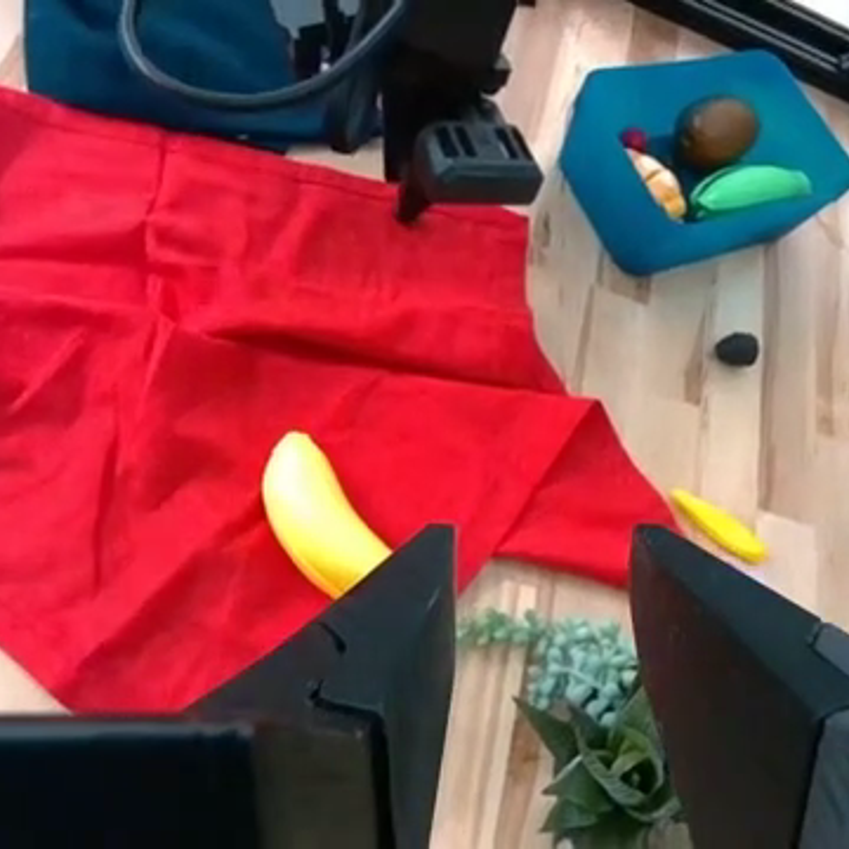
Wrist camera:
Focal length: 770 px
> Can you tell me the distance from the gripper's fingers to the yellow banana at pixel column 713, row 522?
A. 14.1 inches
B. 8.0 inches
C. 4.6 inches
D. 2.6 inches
A.
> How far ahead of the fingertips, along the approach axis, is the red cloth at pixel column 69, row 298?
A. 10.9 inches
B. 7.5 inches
A.
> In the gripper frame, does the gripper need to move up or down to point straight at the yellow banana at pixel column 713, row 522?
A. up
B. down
B.
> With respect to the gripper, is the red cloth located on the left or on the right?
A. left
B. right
A.
